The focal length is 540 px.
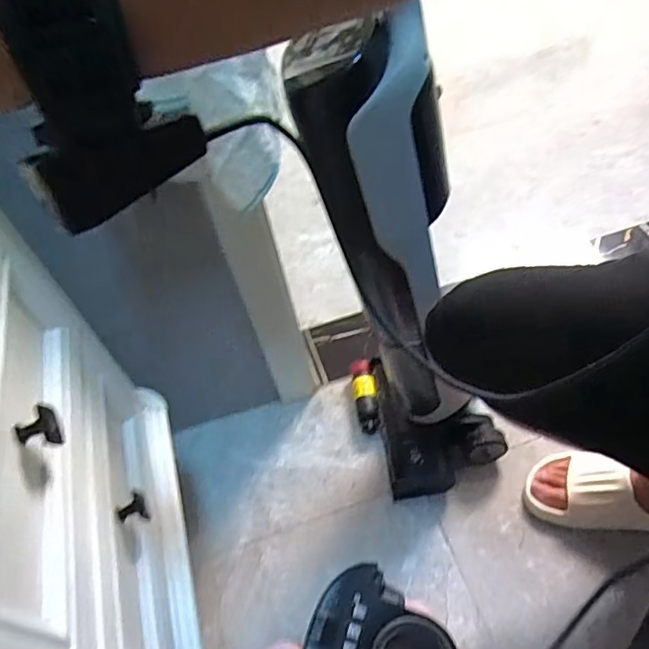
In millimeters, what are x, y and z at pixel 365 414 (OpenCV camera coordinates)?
(73, 162, 936)

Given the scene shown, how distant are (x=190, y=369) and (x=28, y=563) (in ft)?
1.916

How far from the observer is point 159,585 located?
0.490m

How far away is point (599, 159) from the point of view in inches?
53.12

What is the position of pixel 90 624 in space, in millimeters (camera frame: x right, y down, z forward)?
(-156, 201, 349)

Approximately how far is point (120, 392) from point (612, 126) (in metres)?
1.403

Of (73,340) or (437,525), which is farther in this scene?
(437,525)

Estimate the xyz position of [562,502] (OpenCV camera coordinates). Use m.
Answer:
(0.362, 0.270, 0.764)

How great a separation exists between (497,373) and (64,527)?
1.344 feet

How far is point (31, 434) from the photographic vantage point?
1.250 feet

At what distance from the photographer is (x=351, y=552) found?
0.809 m

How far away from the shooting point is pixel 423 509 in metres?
0.830

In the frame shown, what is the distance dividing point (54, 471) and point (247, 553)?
1.665 ft

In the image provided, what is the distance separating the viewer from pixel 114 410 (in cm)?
57.6

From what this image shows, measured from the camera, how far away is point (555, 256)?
49.46 inches

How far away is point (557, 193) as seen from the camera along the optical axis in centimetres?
130.6

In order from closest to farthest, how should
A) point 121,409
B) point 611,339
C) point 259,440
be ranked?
point 611,339, point 121,409, point 259,440

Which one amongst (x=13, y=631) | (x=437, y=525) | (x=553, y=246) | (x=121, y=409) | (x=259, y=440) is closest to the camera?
(x=13, y=631)

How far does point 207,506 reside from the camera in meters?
0.871

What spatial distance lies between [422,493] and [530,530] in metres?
0.177

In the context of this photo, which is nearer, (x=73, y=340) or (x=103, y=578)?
(x=103, y=578)

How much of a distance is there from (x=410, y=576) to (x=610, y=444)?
39.5 cm

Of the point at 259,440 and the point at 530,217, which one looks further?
the point at 530,217
